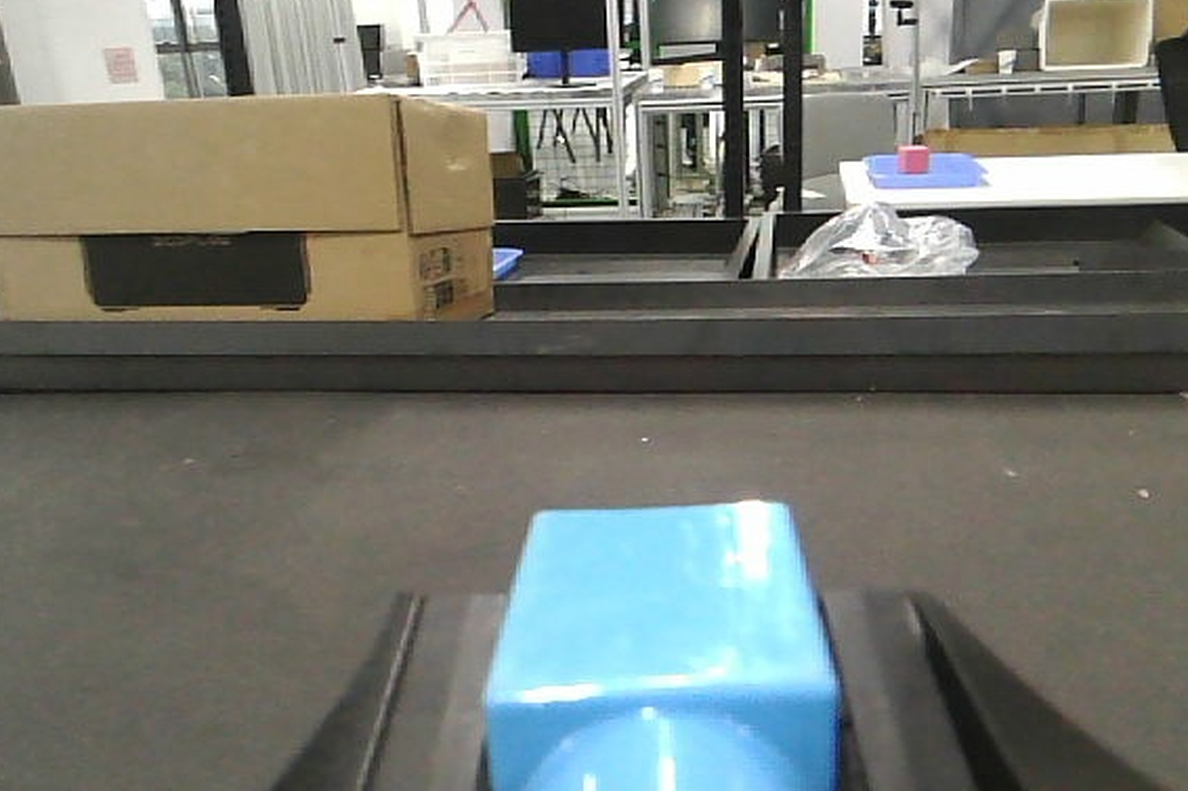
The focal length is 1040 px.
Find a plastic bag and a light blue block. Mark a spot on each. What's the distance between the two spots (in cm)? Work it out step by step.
Plastic bag: pixel (865, 242), depth: about 162.9 cm
Light blue block: pixel (666, 699), depth: about 8.6 cm
Offset in the image plane: about 41.3 cm
Depth offset = 162.9 - 8.6 = 154.3 cm
Straight-line distance = sqrt(offset in the image plane^2 + depth offset^2) = sqrt(41.3^2 + 154.3^2) = 159.7 cm
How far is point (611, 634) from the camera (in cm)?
9.4
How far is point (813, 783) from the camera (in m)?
0.09
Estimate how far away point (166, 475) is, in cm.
88.7
